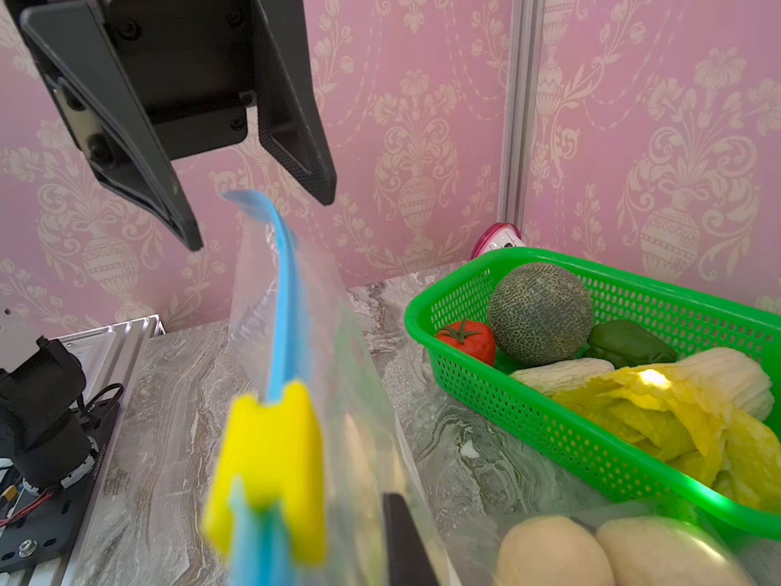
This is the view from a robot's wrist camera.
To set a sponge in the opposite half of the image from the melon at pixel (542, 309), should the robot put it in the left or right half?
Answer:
Left
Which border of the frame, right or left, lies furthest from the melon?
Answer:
Left
